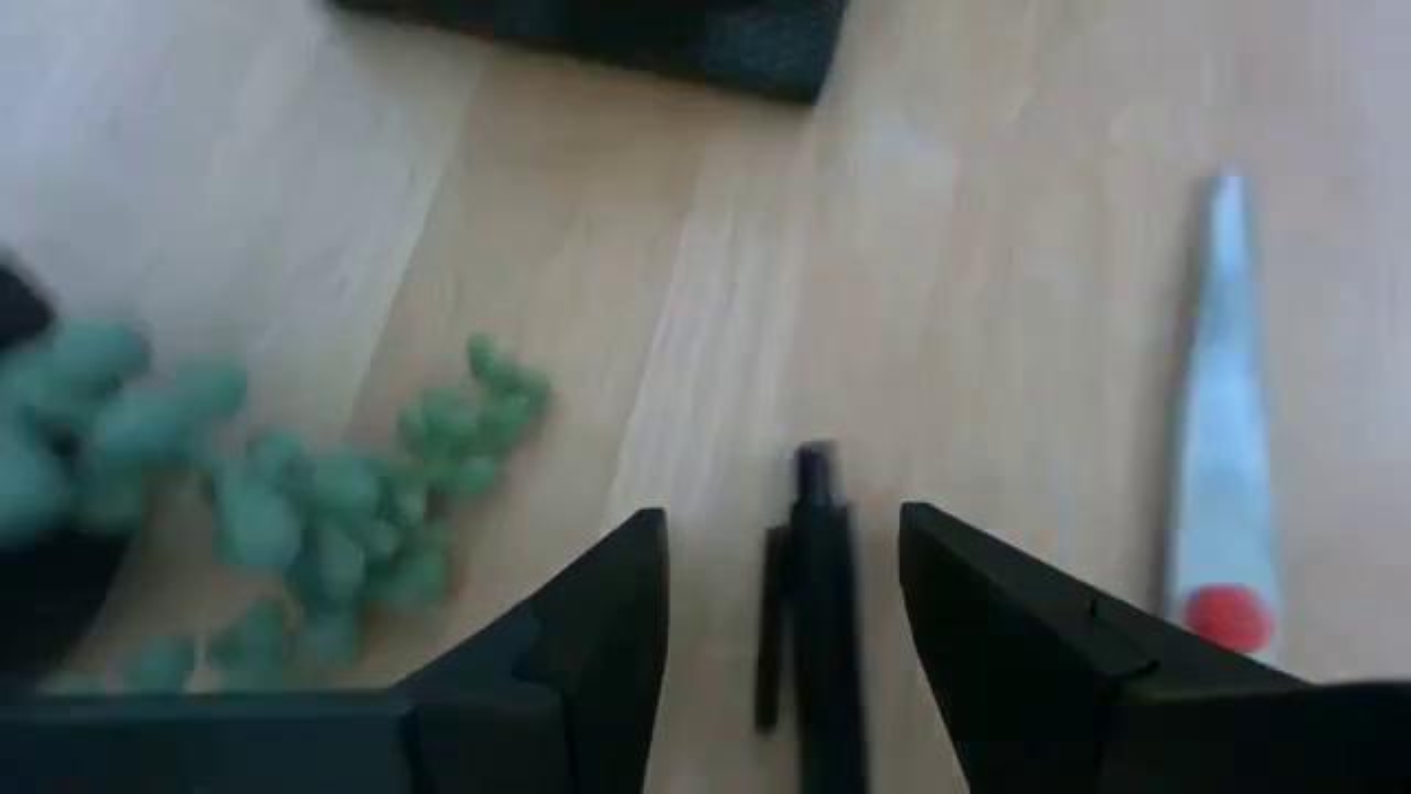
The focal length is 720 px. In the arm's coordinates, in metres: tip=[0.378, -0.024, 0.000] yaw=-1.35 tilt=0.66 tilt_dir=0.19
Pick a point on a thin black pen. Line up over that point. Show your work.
Thin black pen: at (816, 607)
Going straight down, the gripper lands at: (774, 531)
Error right in the image ≈ 0.006 m
Error up in the image ≈ -0.012 m
Image right, in the arm's axes = (cos(yaw), sin(yaw)) = (cos(-1.35), sin(-1.35)) = (0.219, -0.976)
Image up, in the arm's axes = (-sin(yaw), cos(yaw)) = (0.976, 0.219)
Move = error right × image right + error up × image up = 0.006 × (0.219, -0.976) + (-0.012) × (0.976, 0.219) = (-0.010, -0.008) m
Goal = tip + move = (0.378, -0.024) + (-0.010, -0.008) = (0.368, -0.032) m
Length of the move = √((-0.010)² + (-0.008)²) = 0.013 m
Lined up already (within 0.02 m)? 0.013 < 0.02, so yes
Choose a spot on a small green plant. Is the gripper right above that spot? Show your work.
Small green plant: at (334, 508)
Going straight down, the gripper lands at: (774, 531)
Error right in the image ≈ -0.064 m
Error up in the image ≈ 0.002 m
Image right, in the arm's axes = (cos(yaw), sin(yaw)) = (cos(-1.35), sin(-1.35)) = (0.219, -0.976)
Image up, in the arm's axes = (-sin(yaw), cos(yaw)) = (0.976, 0.219)
Move = error right × image right + error up × image up = -0.064 × (0.219, -0.976) + 0.002 × (0.976, 0.219) = (-0.012, 0.063) m
Goal = tip + move = (0.378, -0.024) + (-0.012, 0.063) = (0.366, 0.039) m
Length of the move = √((-0.012)² + 0.063²) = 0.064 m
Lined up (within 0.02 m)? 0.064 ≥ 0.02, so no
